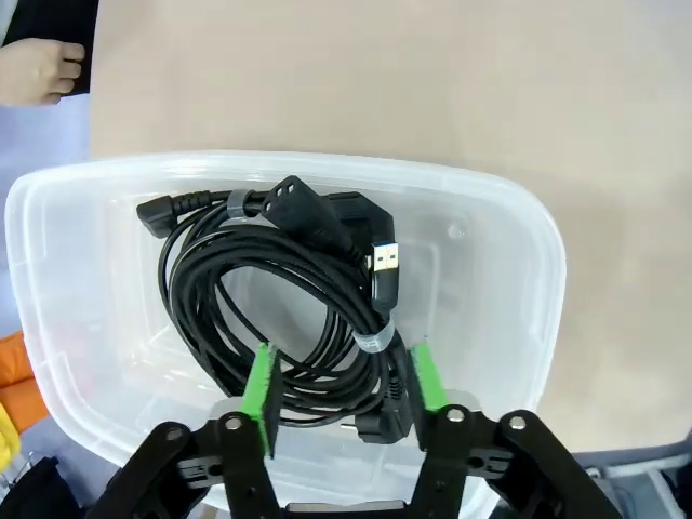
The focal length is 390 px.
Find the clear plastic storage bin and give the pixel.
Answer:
(520,248)

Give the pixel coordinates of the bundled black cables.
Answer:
(281, 313)

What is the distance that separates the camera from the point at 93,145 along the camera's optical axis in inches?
11.73

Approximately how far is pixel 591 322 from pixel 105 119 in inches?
17.16

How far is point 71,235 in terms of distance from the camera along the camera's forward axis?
250mm

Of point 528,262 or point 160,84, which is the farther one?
point 160,84

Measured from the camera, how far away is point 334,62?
24.2 centimetres

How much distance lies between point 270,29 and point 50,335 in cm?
28.4

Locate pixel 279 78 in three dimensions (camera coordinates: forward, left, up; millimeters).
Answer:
(252, 46, 131)

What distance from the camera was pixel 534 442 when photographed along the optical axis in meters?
0.088

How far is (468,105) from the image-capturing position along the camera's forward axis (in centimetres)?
23.2

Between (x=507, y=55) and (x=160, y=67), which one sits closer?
(x=507, y=55)

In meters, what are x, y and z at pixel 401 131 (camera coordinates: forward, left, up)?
(0.245, -0.037, 0.088)

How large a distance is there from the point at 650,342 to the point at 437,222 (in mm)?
205

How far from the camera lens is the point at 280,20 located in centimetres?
23.9

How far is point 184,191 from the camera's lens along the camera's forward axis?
0.890 ft

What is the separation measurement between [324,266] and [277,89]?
0.476ft

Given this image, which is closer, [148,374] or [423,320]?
[423,320]

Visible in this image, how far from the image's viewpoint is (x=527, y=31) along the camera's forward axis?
209 mm
